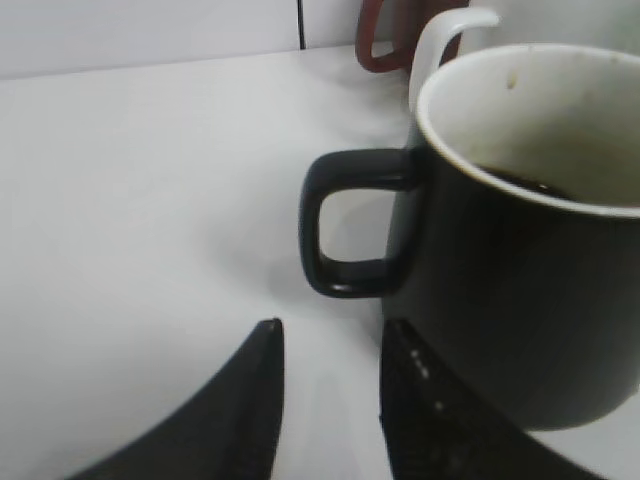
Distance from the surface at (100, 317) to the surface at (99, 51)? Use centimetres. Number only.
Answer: 24
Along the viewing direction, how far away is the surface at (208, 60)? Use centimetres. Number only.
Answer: 37
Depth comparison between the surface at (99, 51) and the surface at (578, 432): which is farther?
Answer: surface at (99, 51)
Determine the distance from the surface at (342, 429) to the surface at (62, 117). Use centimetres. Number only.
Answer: 26
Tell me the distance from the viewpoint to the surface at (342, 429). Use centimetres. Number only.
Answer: 15
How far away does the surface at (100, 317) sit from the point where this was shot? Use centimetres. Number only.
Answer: 19
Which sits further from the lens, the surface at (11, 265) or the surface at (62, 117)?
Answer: surface at (62, 117)
